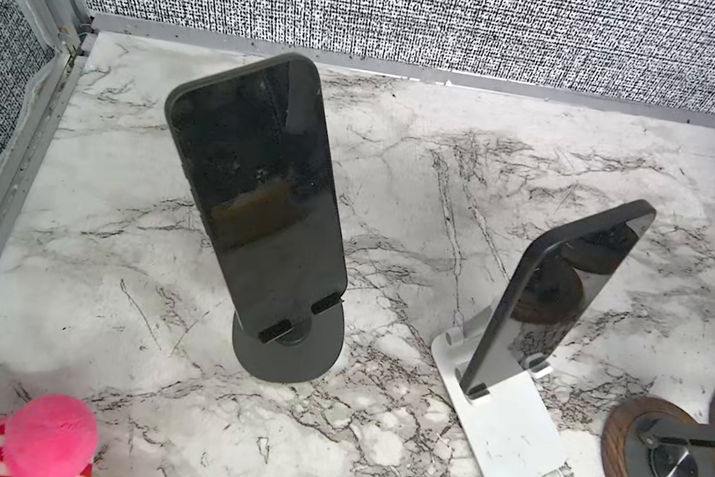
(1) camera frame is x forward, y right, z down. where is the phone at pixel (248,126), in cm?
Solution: [20.7, -5.3, -5.4]
